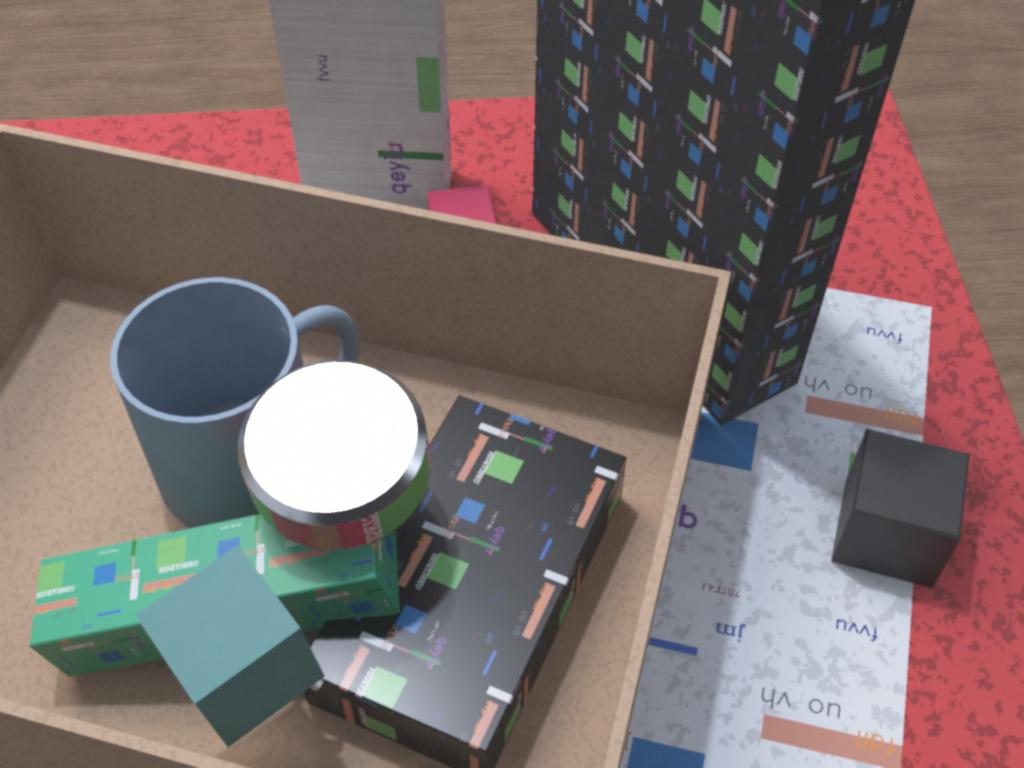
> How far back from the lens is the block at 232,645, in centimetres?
51.1 centimeters.
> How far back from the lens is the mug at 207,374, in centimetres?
69.5 centimeters.
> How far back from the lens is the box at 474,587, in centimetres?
61.1 centimeters.
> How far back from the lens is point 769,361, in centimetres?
69.5 centimeters.
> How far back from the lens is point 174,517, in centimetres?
68.0 centimeters.
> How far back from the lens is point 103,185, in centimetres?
70.1 centimeters.
